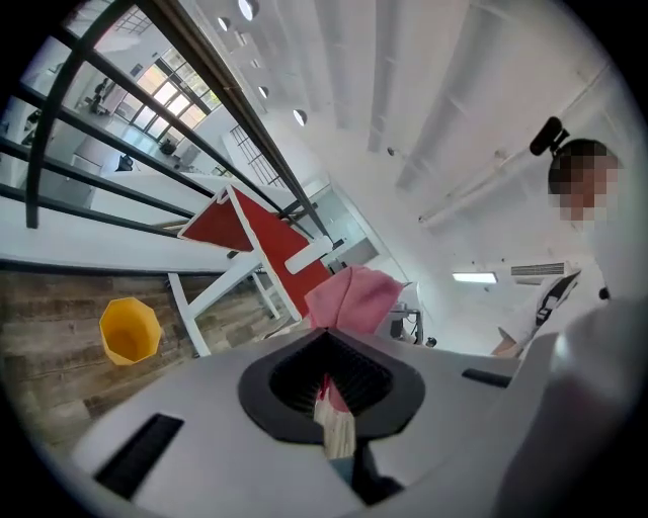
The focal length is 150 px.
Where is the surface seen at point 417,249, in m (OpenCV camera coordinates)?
(2.515, -0.148, 3.753)

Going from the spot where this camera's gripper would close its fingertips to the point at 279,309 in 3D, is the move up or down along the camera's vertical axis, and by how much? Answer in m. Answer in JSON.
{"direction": "down", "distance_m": 0.564}

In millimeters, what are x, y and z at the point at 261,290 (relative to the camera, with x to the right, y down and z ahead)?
(-686, 395, 1580)

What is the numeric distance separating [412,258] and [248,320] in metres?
4.012

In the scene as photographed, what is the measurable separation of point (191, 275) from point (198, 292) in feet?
0.441

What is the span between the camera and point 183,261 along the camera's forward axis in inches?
32.08

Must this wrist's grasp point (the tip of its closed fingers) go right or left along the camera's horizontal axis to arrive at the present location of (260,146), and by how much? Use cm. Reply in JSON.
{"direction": "left", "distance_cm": 30.4}

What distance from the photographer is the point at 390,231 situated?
3997mm

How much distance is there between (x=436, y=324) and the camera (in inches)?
134.09

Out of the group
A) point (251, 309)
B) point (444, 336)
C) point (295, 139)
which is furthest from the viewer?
point (295, 139)

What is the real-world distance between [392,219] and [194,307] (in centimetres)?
441.4

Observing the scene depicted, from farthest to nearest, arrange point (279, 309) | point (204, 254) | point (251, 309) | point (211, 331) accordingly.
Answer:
point (279, 309), point (251, 309), point (204, 254), point (211, 331)

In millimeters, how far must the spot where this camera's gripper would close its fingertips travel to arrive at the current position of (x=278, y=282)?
382

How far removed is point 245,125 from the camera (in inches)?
18.40

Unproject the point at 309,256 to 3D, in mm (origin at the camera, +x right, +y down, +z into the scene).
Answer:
(-59, 6, 592)

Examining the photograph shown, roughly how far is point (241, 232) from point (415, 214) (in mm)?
4371

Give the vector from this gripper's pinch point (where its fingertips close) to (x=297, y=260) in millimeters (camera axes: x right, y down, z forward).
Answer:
(-115, -31, 484)

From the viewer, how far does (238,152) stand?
421.5cm

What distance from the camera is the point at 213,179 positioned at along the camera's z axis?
6.400ft

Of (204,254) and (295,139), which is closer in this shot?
(204,254)

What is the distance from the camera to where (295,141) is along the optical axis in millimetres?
4252

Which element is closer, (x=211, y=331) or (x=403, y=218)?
(x=211, y=331)

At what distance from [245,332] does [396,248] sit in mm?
3915

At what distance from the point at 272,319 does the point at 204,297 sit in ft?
3.288

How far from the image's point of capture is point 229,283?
24.40 inches

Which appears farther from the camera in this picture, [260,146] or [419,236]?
[419,236]

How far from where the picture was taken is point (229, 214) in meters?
0.703
